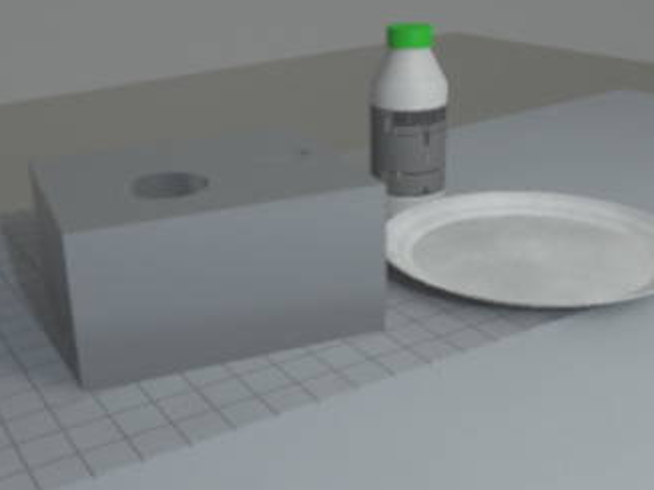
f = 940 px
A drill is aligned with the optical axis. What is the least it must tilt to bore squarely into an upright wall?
22 degrees.

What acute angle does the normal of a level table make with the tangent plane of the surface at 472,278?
90 degrees.

